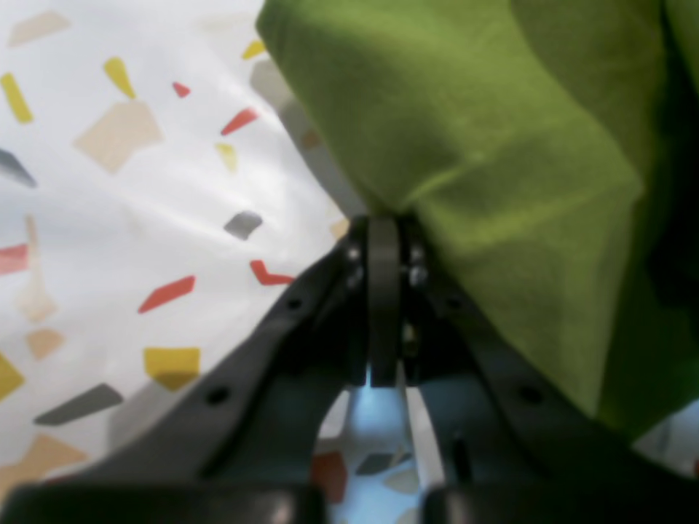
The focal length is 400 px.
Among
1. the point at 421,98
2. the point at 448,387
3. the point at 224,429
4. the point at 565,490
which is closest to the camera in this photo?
the point at 565,490

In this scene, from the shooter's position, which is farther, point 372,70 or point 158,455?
point 372,70

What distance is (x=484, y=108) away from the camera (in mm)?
106

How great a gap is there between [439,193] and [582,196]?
0.042m

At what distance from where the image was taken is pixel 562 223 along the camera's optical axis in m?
0.108

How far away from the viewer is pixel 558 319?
0.106 m

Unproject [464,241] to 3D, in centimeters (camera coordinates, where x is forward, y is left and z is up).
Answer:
(10.6, -3.2, 0.6)

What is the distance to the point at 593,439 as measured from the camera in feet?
0.180

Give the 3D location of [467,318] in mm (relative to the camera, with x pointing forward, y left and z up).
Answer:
(81, -25, -12)

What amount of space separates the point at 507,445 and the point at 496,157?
0.250ft

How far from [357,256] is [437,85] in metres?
0.051

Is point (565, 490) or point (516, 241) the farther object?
point (516, 241)

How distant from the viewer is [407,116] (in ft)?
0.353

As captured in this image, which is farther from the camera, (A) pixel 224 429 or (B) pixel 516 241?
(B) pixel 516 241

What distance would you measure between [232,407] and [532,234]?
0.088 meters

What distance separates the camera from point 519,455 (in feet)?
0.181

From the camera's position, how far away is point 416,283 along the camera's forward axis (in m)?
0.094

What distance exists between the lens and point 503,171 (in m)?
0.107

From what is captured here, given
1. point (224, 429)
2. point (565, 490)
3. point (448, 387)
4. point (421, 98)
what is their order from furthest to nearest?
1. point (421, 98)
2. point (448, 387)
3. point (224, 429)
4. point (565, 490)

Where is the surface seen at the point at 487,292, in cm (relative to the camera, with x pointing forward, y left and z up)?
(10.6, -3.8, -0.9)

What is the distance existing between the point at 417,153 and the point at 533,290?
50mm

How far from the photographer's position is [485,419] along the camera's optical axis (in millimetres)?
65
